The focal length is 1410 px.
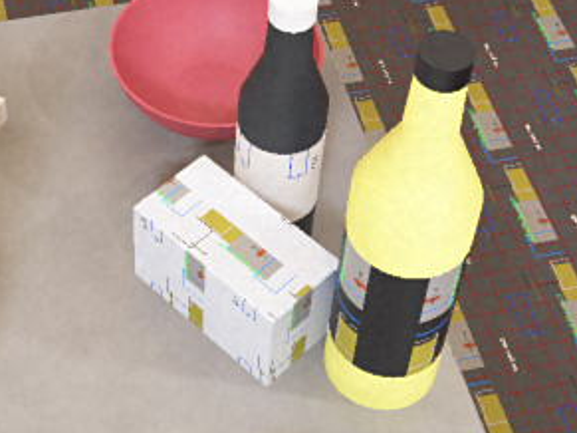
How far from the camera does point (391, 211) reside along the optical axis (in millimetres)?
809

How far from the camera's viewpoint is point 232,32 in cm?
114.3

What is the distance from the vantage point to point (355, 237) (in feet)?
2.77

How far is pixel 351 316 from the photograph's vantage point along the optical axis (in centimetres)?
89.7

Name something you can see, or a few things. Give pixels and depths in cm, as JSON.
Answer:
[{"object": "bottle", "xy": [407, 239], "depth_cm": 81.3}, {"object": "box", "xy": [234, 269], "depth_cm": 92.4}]

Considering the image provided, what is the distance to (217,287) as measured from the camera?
92.9 cm

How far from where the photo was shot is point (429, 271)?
2.747 ft

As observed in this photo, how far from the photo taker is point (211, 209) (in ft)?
3.12

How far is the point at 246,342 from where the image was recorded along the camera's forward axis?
37.20 inches
